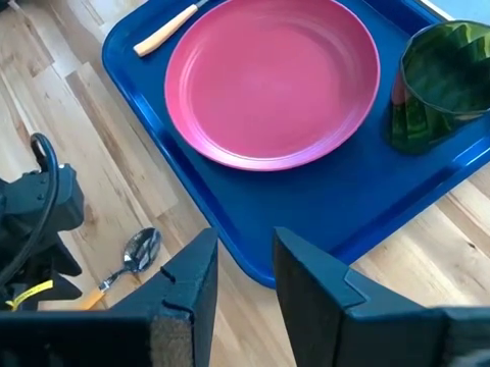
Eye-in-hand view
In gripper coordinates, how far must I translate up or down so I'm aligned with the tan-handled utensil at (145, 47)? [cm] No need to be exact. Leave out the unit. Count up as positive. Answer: 7
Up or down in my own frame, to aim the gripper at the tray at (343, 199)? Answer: down
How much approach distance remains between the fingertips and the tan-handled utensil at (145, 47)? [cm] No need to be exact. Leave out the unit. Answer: 42
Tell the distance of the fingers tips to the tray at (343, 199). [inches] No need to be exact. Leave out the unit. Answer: 11
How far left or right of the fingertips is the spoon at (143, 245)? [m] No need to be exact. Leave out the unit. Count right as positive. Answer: -0.10
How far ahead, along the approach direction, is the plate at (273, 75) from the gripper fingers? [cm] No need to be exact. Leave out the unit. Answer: 35
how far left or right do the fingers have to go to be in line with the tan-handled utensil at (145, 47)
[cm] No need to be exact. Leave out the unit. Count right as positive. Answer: -11
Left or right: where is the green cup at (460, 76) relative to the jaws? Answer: right
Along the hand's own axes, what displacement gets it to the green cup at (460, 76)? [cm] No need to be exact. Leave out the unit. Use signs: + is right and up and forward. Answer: [22, 4, 24]
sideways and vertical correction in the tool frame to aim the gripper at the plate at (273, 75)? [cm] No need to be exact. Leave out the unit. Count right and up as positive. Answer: [6, 4]
